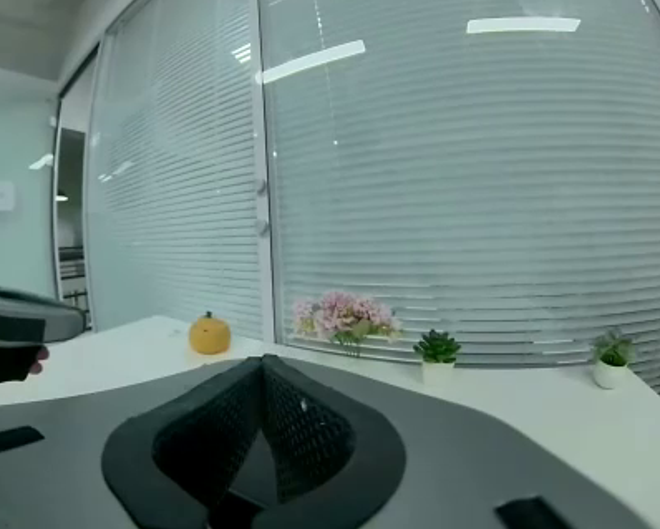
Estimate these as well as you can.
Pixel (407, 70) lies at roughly 16.7 in from the camera.
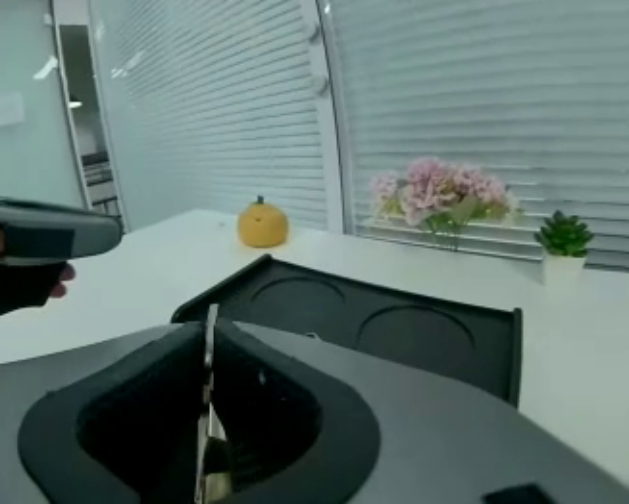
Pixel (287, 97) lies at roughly 20.4 in from the camera.
